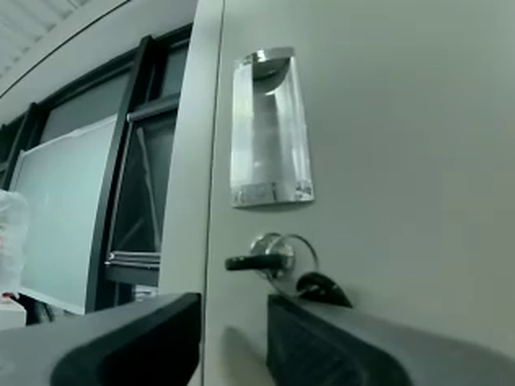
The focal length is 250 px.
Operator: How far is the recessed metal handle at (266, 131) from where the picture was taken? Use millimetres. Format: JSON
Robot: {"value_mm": 138}
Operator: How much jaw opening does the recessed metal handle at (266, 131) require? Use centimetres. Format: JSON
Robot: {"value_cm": 4.2}
